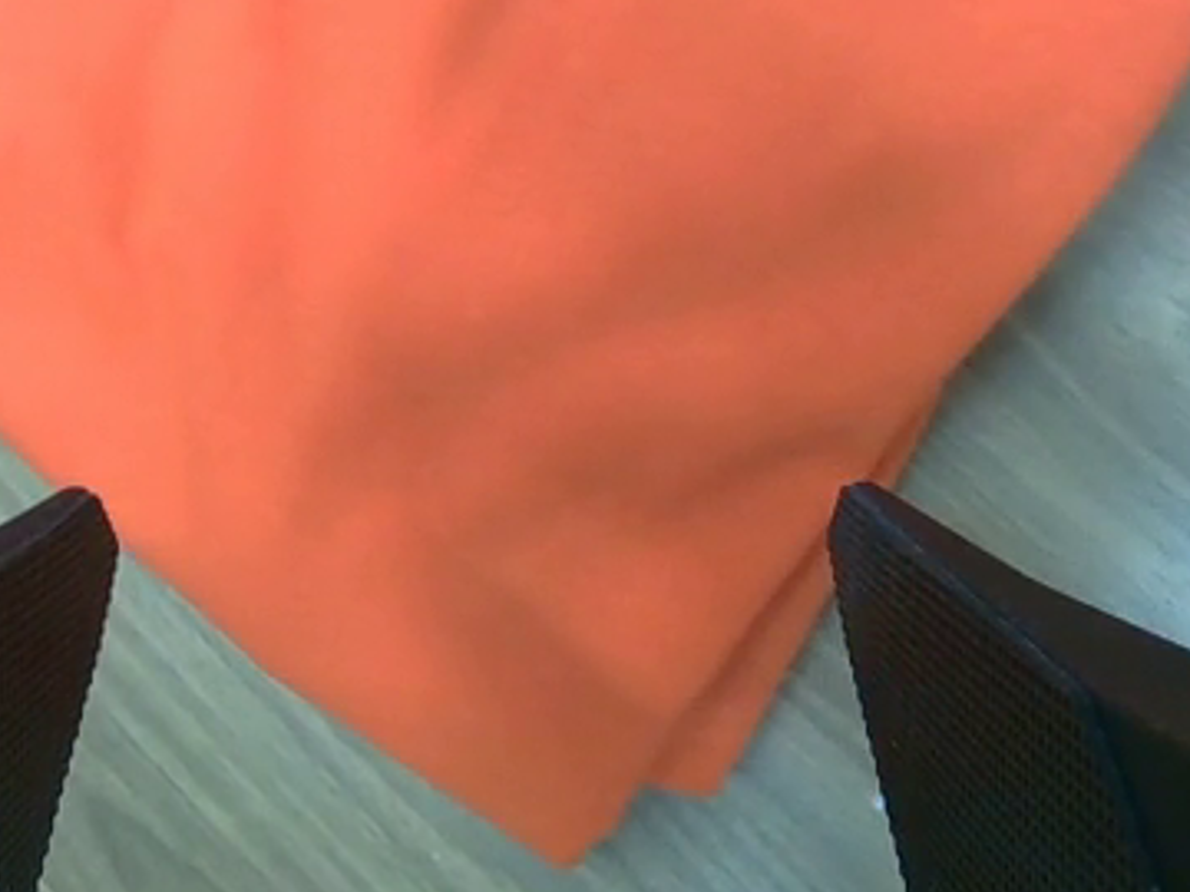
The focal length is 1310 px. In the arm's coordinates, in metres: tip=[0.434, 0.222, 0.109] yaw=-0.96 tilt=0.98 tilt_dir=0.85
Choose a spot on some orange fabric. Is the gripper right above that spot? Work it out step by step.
Orange fabric: at (451, 57)
Spot straight below the gripper: (611, 493)
Error right in the image ≈ -0.023 m
Error up in the image ≈ 0.071 m
Image right, in the arm's axes = (cos(yaw), sin(yaw)) = (cos(-0.96), sin(-0.96)) = (0.574, -0.819)
Image up, in the arm's axes = (-sin(yaw), cos(yaw)) = (0.819, 0.574)
Move = error right * image right + error up * image up = -0.023 * (0.574, -0.819) + 0.071 * (0.819, 0.574) = (0.045, 0.060) m
Target = tip + move = (0.434, 0.222) + (0.045, 0.060) = (0.479, 0.282) m
Distance to move = sqrt(0.045^2 + 0.060^2) = 0.075 m
Lined up (within 0.02 m)? 0.075 >= 0.02, so no
